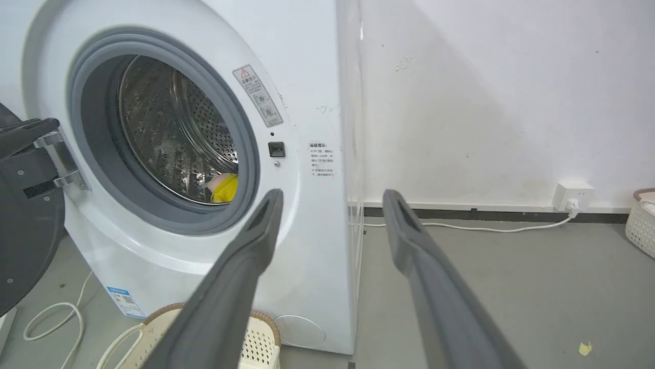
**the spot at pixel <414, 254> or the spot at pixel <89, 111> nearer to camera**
Closer: the spot at pixel <414, 254>

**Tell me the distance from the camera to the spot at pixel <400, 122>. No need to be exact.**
The camera is 32 inches from the spot at pixel <400, 122>.

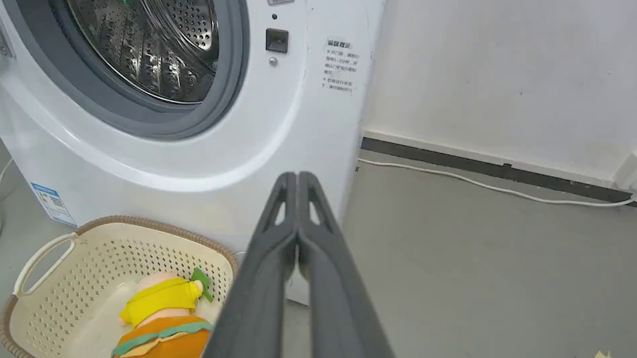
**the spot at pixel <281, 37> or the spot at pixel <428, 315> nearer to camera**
Closer: the spot at pixel <281, 37>

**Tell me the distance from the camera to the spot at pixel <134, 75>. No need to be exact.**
The camera is 21 inches from the spot at pixel <134, 75>.

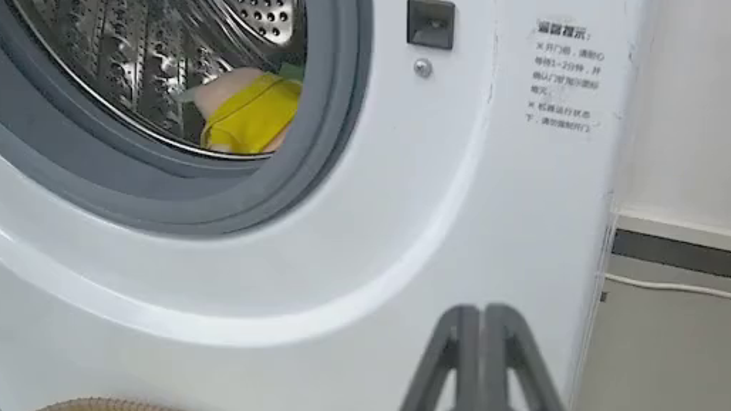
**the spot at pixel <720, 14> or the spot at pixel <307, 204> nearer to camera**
Closer: the spot at pixel <307, 204>

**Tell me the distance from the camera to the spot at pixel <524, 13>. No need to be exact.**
The camera is 12 inches from the spot at pixel <524, 13>.

